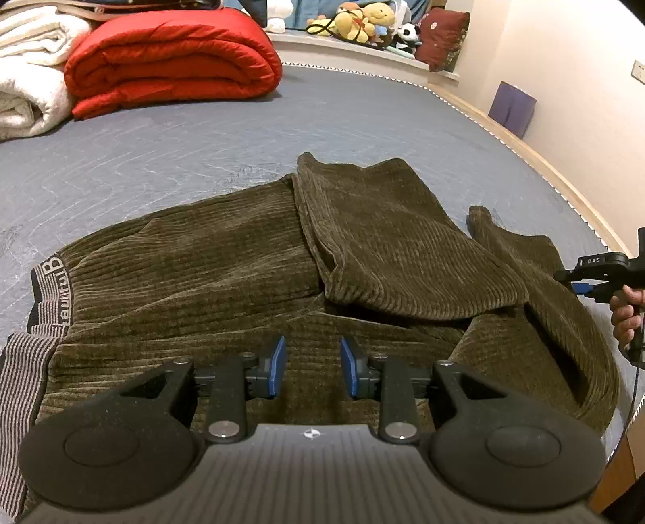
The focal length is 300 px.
dist the olive corduroy pants @ (226, 274) to the grey-blue mattress @ (202, 153) (inches)	11.6
distance the surface at (339, 62) to the surface at (453, 377) (inches)	56.3
the surface at (400, 419) observed depth (inches)	2.5
line length the surface at (84, 187) to the surface at (348, 166) (inches)	17.3
farther from lens, the grey-blue mattress @ (202, 153) or the olive corduroy pants @ (226, 274)	grey-blue mattress
the surface at (84, 187) depth (from camera) (inches)	14.1
the surface at (453, 377) distance from viewpoint (inches)	3.0
dist the surface at (529, 218) to the surface at (400, 419) (inches)	26.0
